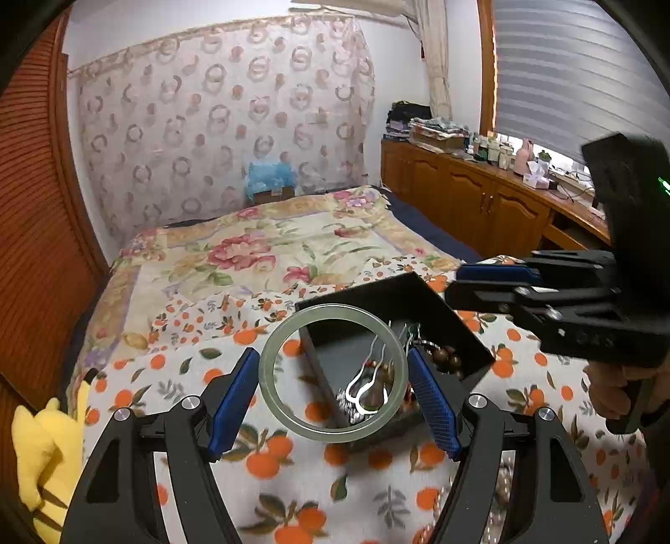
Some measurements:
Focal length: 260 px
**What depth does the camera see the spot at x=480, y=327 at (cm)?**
The spot at x=480, y=327 sits about 26.9 centimeters away.

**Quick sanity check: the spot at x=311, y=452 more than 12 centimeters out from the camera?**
Yes.

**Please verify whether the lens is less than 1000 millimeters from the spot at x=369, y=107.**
No.

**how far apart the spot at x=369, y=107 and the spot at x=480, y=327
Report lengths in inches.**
Straight line: 81.9 inches.

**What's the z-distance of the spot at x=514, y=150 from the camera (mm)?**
Its depth is about 1227 millimeters.

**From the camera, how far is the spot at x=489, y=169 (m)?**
Approximately 1.227 meters.

